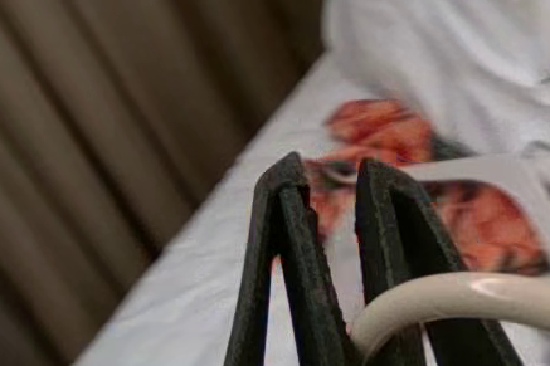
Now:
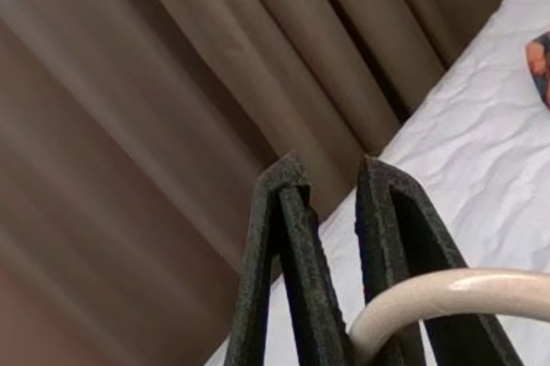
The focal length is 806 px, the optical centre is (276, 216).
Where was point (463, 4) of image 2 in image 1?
[212, 151]
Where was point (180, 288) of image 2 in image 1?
out of view
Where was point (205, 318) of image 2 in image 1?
out of view
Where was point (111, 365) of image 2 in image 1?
out of view
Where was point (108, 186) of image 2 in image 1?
out of view
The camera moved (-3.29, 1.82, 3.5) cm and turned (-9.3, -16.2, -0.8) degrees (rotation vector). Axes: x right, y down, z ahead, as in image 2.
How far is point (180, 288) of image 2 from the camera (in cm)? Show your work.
Same point in image 1: out of view, so can't triangulate
Depth by eye ~ 173.8 cm
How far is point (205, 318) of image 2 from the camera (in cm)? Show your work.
Same point in image 1: out of view, so can't triangulate
Depth by eye ~ 178.7 cm
